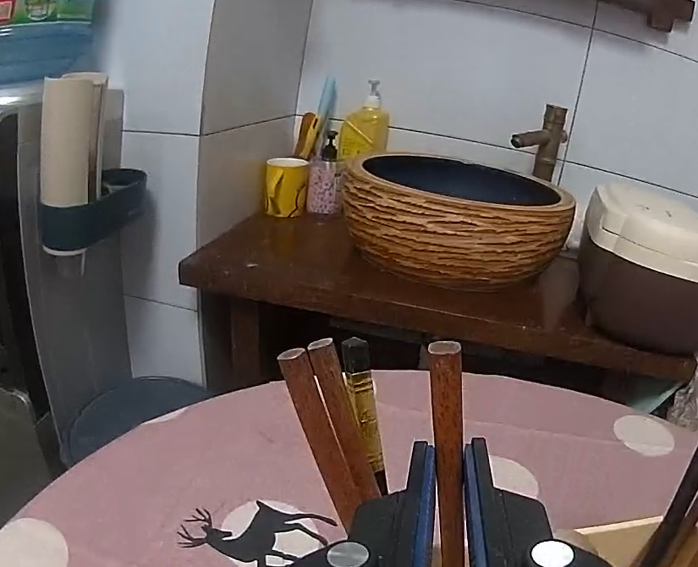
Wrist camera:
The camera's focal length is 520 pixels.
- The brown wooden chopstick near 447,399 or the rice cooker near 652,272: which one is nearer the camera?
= brown wooden chopstick
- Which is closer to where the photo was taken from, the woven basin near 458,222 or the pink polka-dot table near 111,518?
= pink polka-dot table
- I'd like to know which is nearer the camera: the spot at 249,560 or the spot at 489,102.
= spot at 249,560
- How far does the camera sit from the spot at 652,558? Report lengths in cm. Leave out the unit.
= 16.4
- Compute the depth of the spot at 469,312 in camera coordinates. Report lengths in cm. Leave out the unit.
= 68.9
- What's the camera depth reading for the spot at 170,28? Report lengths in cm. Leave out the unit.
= 70.8
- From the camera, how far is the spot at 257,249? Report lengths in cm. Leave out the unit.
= 84.5
